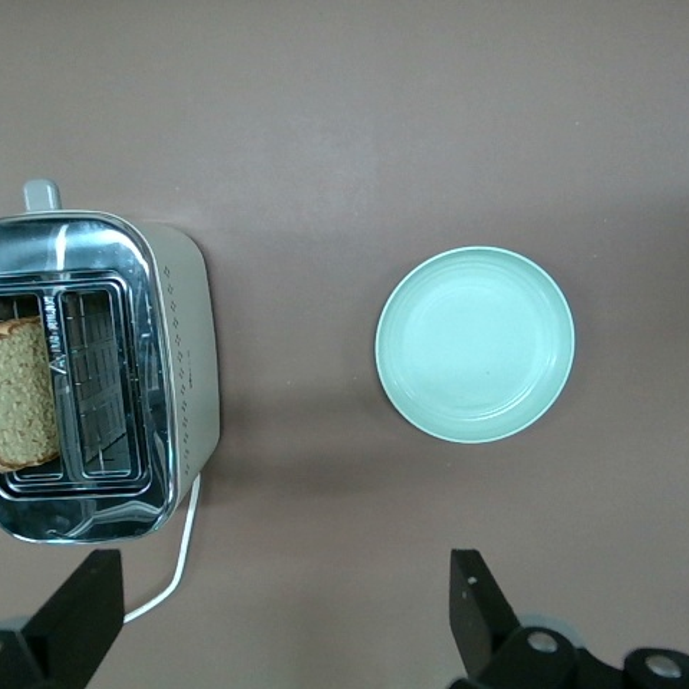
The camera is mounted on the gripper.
1. How far is the slice from the closed-fingertip point along each camera axis (x right, y down, z forward)? Report x, y, z in inches, measured from the fingertips.
(-8.3, -1.7, 8.5)
2. Assuming camera axes x right, y down, z forward, what's the position vector of the toaster with respect to the gripper fingertips, in inches?
(-5.4, -4.2, 9.0)
